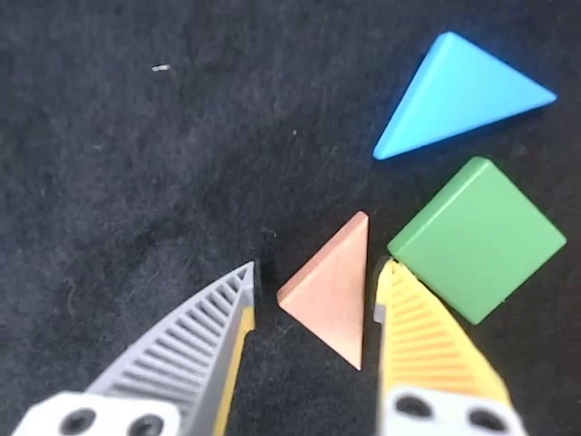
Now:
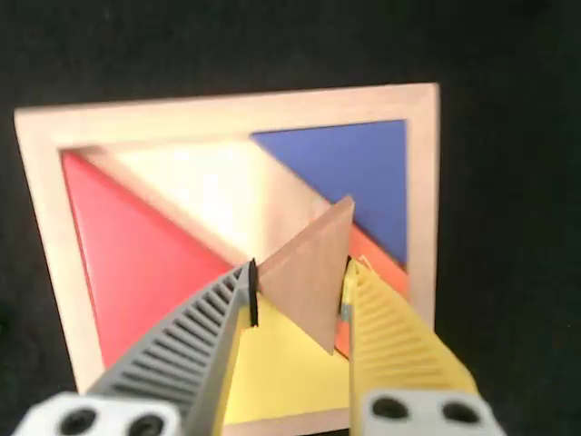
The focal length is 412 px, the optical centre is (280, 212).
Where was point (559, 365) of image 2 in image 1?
out of view
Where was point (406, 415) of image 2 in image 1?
on the gripper
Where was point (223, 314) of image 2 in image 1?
on the gripper
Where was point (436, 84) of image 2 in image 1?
out of view
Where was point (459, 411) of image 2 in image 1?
on the gripper
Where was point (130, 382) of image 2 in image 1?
on the gripper
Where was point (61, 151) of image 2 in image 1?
out of view
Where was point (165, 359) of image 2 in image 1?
on the gripper
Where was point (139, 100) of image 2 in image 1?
out of view
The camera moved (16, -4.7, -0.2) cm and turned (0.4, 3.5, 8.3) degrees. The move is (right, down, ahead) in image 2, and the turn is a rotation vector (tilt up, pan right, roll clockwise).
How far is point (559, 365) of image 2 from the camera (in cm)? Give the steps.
In image 1: out of view, so can't triangulate
Depth by eye ≈ 16.1 cm
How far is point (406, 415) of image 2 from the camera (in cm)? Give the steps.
In image 1: it moves with the camera, so can't triangulate
Depth by eye ≈ 7.2 cm
